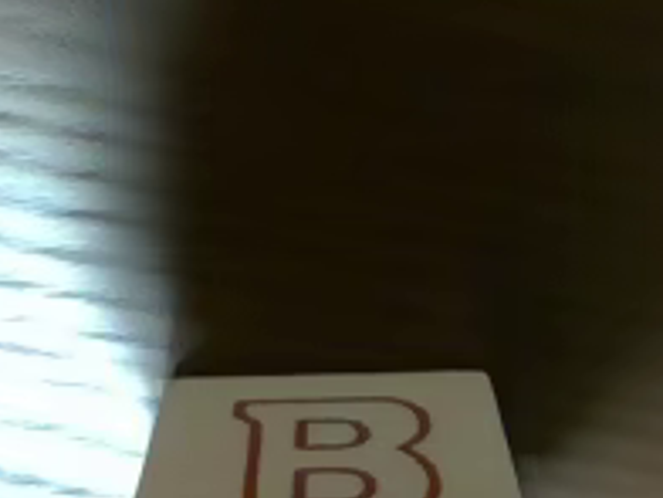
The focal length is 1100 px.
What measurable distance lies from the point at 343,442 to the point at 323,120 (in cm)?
2.9

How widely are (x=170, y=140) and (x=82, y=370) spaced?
0.024 metres

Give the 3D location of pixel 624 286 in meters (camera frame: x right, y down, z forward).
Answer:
(0.026, 0.003, 0.100)

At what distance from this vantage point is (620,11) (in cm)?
9.1

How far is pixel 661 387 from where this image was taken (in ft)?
0.341

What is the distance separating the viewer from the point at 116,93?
0.093 m

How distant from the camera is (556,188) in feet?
0.316

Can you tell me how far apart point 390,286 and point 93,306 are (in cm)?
2.7

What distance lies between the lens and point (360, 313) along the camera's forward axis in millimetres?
101

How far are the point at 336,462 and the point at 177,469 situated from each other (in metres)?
0.014

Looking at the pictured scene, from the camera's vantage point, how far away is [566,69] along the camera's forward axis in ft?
0.303

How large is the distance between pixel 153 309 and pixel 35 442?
0.019 metres

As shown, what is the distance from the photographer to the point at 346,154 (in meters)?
0.095

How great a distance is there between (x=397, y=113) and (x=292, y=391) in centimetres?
2.7

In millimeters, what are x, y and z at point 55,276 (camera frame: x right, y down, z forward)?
(-25, 2, 99)

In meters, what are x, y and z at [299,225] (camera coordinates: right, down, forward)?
(-0.003, -0.002, 0.097)

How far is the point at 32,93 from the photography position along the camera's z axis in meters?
0.092

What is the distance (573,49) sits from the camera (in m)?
0.092
